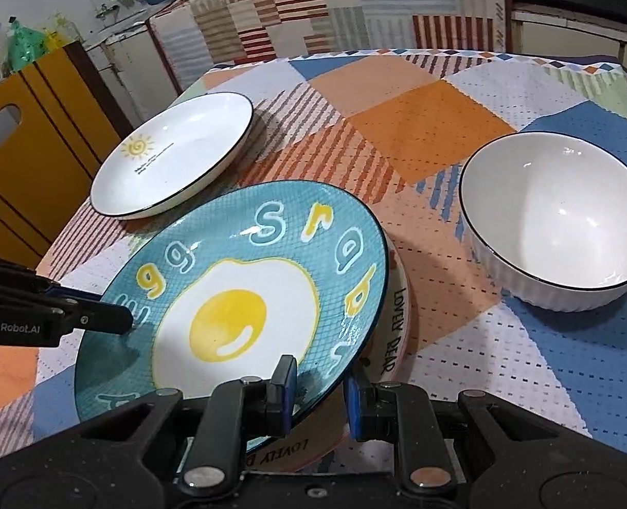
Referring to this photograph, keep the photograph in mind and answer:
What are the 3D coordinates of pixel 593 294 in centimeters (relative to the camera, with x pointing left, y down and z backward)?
(-13.4, 1.7, -14.7)

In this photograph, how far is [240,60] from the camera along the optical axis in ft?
4.457

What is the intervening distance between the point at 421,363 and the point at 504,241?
9.8 cm

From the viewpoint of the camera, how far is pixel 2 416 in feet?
0.860

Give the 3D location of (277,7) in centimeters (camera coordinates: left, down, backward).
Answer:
(12.5, -85.5, -112.3)

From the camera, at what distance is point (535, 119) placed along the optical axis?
0.306 m

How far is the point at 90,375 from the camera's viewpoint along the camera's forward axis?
18.7 cm

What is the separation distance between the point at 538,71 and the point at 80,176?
72.7cm

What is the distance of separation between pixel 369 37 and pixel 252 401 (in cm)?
128.2

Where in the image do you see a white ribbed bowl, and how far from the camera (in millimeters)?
(560, 237), 215 millimeters

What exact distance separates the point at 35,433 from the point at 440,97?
19.81 inches

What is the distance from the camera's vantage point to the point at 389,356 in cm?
15.1

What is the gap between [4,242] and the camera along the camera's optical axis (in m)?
0.486

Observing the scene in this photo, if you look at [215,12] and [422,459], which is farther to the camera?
[215,12]

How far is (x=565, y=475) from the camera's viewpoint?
0.155 ft

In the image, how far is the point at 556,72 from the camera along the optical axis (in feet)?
1.151

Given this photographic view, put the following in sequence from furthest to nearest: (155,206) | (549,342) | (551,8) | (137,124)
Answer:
(137,124)
(551,8)
(155,206)
(549,342)

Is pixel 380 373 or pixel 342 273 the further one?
pixel 342 273
